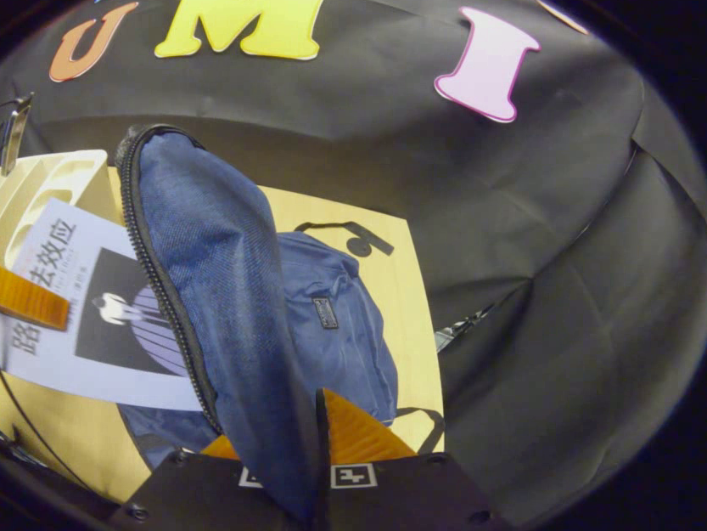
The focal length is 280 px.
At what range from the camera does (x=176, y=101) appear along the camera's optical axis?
415mm

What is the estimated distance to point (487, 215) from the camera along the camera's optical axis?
632mm

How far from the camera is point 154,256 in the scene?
68 millimetres

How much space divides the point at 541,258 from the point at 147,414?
92.2 centimetres

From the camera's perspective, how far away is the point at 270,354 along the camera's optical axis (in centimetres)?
7.1

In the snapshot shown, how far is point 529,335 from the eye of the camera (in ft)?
2.123

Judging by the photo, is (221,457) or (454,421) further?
(454,421)

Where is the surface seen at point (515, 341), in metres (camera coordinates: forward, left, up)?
(0.676, -0.473, -0.225)

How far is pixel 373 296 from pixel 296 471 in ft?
1.449

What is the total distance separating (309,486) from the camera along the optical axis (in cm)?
5.6

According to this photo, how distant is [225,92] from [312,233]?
0.390 meters

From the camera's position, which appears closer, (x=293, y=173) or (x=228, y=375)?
(x=228, y=375)

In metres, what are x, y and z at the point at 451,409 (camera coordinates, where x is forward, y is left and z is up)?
(0.740, -0.335, -0.498)

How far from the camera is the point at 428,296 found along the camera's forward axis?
839 mm

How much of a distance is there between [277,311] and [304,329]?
11.00 inches

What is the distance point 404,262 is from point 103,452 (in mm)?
668

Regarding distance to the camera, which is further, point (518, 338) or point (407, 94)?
point (518, 338)

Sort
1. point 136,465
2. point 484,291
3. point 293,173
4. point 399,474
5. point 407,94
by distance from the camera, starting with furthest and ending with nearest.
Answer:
1. point 484,291
2. point 293,173
3. point 407,94
4. point 136,465
5. point 399,474

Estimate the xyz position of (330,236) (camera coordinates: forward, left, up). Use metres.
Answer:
(0.573, 0.045, 0.069)

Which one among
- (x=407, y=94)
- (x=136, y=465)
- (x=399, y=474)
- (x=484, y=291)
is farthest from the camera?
(x=484, y=291)

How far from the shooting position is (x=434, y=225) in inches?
27.10

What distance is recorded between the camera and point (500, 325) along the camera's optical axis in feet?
2.461

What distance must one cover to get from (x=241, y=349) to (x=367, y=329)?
326 millimetres
